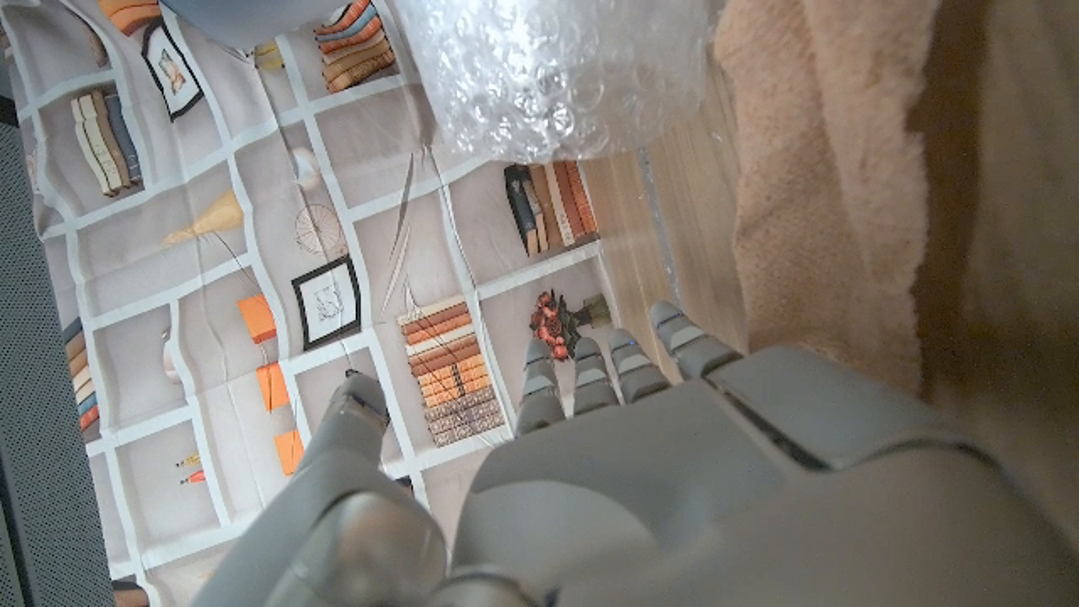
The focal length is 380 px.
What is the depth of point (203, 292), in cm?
57.7
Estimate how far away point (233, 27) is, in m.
0.233
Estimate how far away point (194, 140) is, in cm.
59.1
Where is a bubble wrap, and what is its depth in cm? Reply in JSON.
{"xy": [563, 78], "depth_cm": 11.4}
